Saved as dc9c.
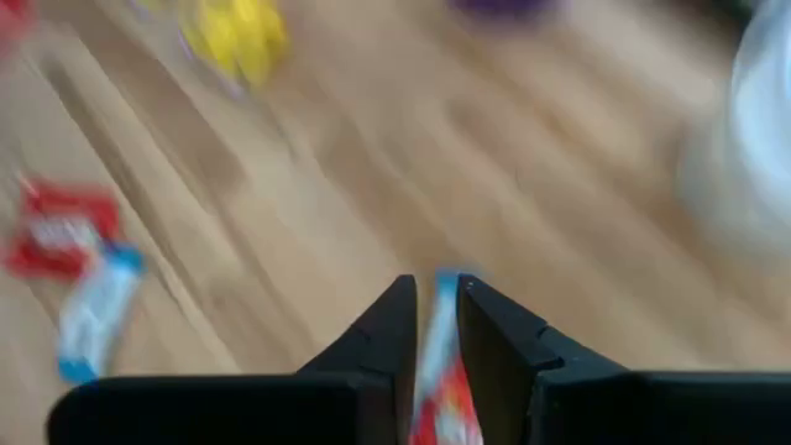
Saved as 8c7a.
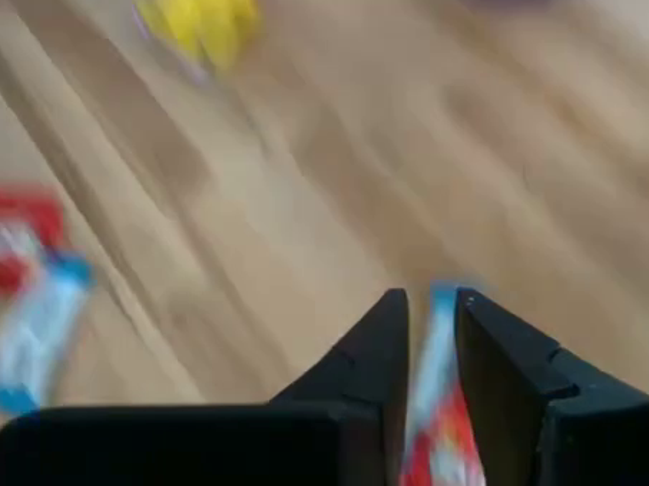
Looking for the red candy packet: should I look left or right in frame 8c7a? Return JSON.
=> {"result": "left"}
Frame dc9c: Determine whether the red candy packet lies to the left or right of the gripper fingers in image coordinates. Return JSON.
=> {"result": "left"}
